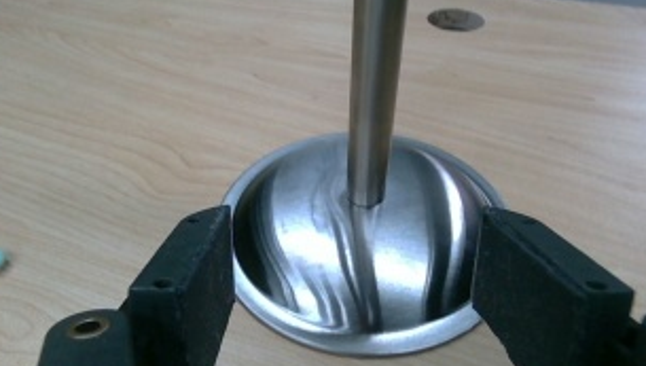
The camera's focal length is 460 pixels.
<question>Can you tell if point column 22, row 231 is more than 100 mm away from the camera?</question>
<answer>yep</answer>
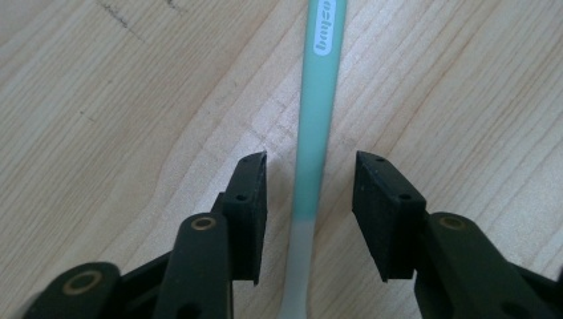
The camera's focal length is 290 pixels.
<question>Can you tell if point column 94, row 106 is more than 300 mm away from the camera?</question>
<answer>nope</answer>
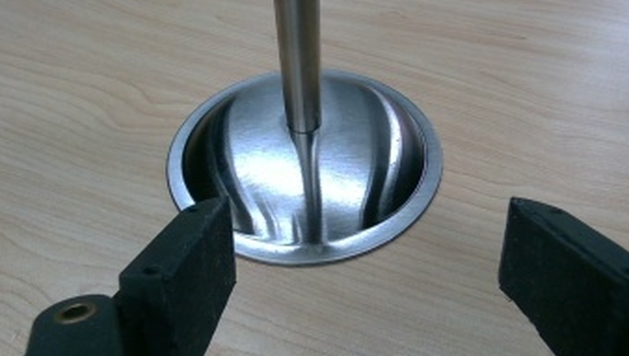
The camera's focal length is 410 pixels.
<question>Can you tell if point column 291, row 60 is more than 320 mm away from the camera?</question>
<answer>nope</answer>
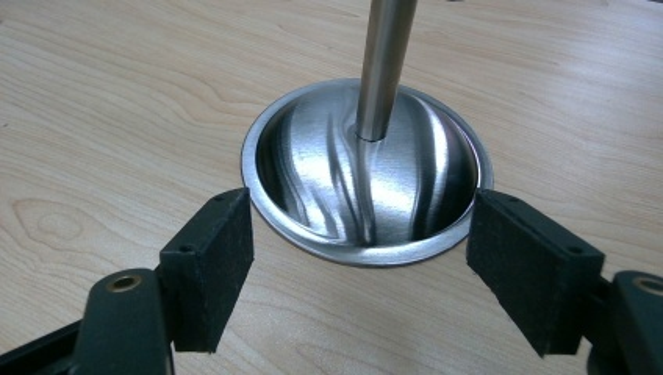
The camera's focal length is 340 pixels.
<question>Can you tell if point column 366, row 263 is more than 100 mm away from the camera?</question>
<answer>yep</answer>
